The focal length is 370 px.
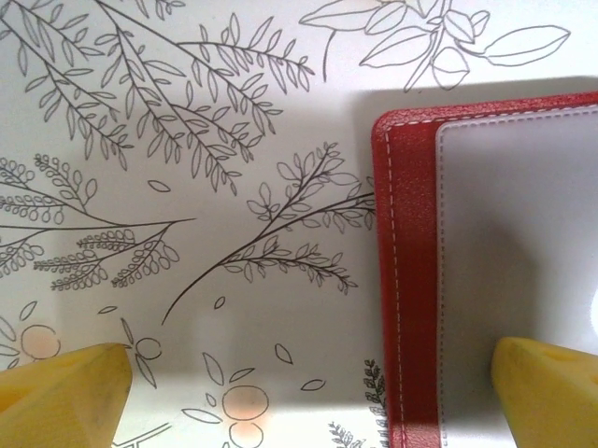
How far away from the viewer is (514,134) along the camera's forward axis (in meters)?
0.087

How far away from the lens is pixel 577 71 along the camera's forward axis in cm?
8.8

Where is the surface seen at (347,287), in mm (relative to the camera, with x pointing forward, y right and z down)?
(96, 12, 16)

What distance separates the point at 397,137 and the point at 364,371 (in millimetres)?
62

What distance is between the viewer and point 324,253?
3.72 inches

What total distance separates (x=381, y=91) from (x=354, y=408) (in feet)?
0.278

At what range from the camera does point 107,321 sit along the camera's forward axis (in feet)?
0.318

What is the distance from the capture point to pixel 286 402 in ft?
0.330

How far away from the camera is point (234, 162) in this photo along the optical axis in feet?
0.299

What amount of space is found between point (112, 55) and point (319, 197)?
0.061 m

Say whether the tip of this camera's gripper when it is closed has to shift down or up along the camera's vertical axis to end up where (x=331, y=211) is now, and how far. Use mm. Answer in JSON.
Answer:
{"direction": "up", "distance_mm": 38}

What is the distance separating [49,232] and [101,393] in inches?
1.74

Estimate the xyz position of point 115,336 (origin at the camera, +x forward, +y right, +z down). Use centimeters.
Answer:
(9.8, -5.1, 3.0)

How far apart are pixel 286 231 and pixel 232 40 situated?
4.8 cm

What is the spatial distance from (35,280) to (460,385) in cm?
11.8

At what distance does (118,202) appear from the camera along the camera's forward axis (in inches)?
3.64

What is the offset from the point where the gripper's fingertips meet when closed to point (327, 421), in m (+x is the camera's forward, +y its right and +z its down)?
(0.008, 0.005, 0.021)

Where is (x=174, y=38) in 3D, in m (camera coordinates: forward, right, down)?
(0.087, -0.031, -0.045)

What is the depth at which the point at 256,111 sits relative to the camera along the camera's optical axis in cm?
8.9

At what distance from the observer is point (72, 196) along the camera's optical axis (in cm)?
9.2

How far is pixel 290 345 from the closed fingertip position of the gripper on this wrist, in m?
0.007

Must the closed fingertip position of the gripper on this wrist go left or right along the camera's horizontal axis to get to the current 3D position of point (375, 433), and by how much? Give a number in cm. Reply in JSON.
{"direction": "right", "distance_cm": 1.9}
